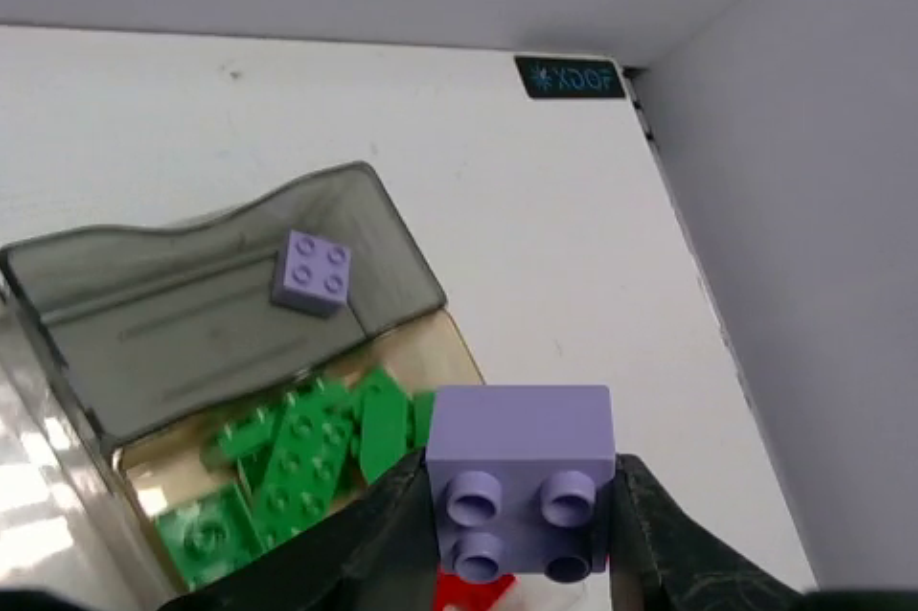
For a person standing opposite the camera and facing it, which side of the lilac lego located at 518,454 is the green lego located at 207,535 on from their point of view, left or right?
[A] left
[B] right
B
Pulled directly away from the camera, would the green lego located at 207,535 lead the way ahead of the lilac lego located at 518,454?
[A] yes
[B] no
A
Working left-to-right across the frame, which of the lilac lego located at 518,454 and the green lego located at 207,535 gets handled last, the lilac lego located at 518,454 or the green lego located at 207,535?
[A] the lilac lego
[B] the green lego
A
